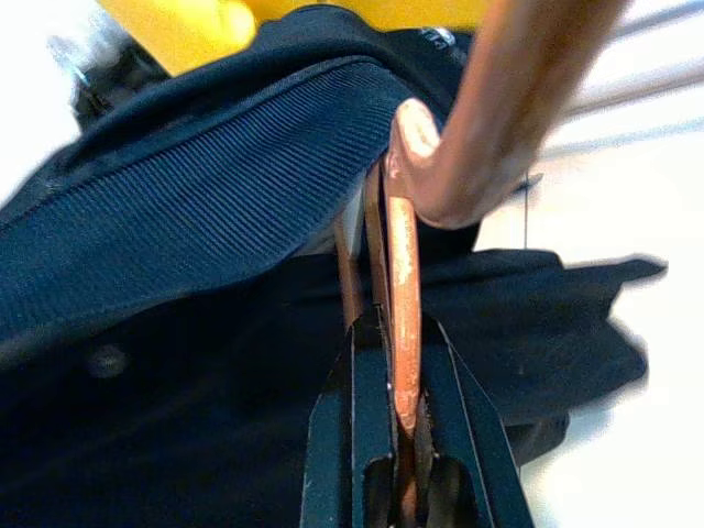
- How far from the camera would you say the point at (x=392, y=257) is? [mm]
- 80 mm
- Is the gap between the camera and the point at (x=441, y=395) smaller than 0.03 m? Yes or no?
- No
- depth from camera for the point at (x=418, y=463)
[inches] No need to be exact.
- 3 in
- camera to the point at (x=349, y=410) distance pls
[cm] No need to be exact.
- 7 cm
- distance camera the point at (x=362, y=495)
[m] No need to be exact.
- 0.06 m
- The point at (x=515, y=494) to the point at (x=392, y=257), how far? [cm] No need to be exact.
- 4 cm
